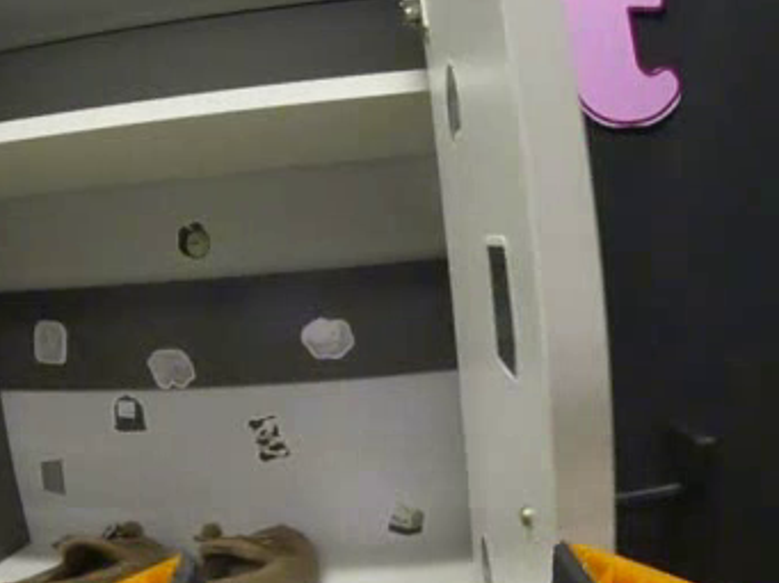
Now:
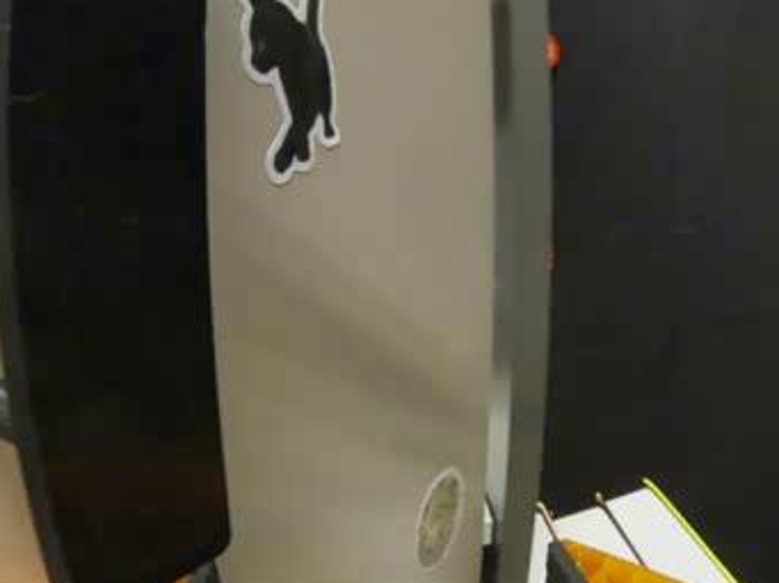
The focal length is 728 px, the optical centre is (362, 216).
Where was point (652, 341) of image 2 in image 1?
[668, 493]
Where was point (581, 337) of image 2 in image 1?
hidden
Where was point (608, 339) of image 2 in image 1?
[631, 496]
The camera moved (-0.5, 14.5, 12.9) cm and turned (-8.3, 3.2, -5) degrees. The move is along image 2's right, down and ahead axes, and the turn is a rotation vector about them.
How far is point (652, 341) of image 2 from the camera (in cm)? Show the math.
In image 1: (668, 493)
Lens distortion: too large to triangulate
Depth ≈ 70.0 cm
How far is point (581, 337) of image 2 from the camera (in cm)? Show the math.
In image 1: hidden, so can't triangulate
Depth ≈ 70.7 cm
